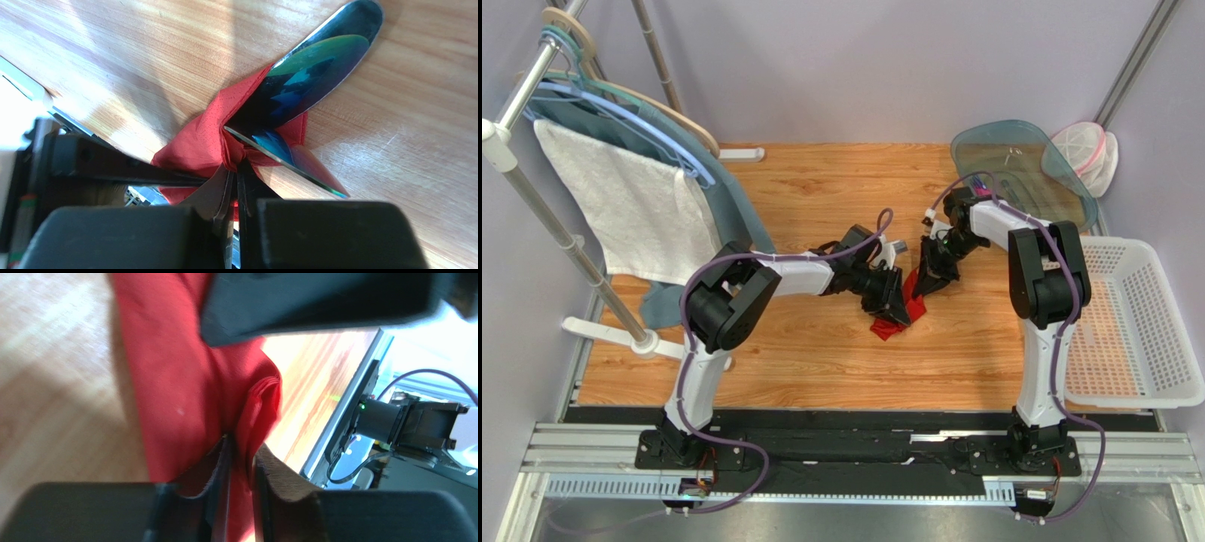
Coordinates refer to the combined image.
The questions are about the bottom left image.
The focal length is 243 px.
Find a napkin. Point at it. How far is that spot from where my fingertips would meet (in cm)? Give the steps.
Where the fingertips would meet: pixel (241, 440), depth ~ 14.9 cm
Napkin: pixel (184, 385), depth ~ 10.4 cm
Ahead = object depth - fingertip depth = 10.4 - 14.9 = -4.5 cm
Right of the fingertips ~ -2.4 cm
Down from the fingertips ~ -2.9 cm
Total distance = sqrt(ahead**2 + right**2 + down**2) = sqrt((-4.5)**2 + (-2.4)**2 + (-2.9)**2) = 5.9 cm
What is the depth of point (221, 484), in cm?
8.1
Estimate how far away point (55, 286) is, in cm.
6.6
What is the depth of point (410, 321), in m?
0.069
